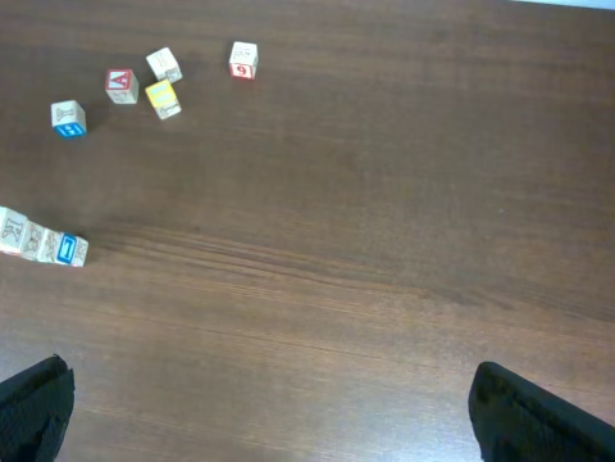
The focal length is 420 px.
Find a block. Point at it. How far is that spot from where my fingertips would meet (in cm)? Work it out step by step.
Where the fingertips would meet: at (268, 382), depth ≈ 9.5 cm
Block: at (121, 81), depth ≈ 51.1 cm
Forward = object depth - fingertip depth = 51.1 - 9.5 = 41.6 cm
Right of the fingertips ≈ -18.3 cm
Down from the fingertips ≈ -21.8 cm
Distance = sqrt(forward^2 + right^2 + down^2) = sqrt(41.6^2 + (-18.3)^2 + (-21.8)^2) = 50.4 cm
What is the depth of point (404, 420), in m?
0.43
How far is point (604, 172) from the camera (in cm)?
50.3
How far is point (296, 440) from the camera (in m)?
0.43
